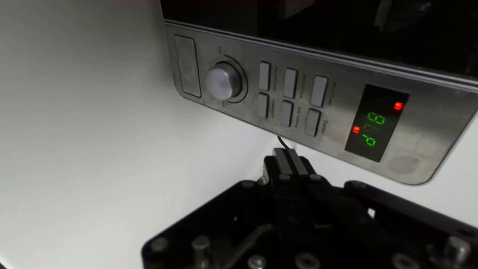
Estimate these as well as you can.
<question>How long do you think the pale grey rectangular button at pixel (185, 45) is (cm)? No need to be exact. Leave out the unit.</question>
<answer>6</answer>
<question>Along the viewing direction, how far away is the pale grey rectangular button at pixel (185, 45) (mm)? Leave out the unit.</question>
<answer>245</answer>
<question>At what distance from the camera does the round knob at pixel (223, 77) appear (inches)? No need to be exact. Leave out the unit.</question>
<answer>9</answer>
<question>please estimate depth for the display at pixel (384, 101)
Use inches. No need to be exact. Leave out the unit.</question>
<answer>7</answer>
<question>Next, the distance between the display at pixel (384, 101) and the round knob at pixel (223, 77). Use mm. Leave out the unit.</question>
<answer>119</answer>
